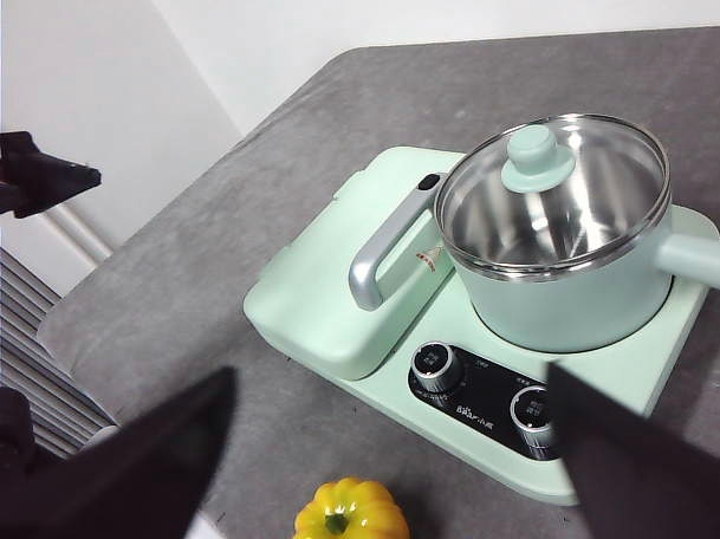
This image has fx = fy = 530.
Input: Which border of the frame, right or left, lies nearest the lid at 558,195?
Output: right
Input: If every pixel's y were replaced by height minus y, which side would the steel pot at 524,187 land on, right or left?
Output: right
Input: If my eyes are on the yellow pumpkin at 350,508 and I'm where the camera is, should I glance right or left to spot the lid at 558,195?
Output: right
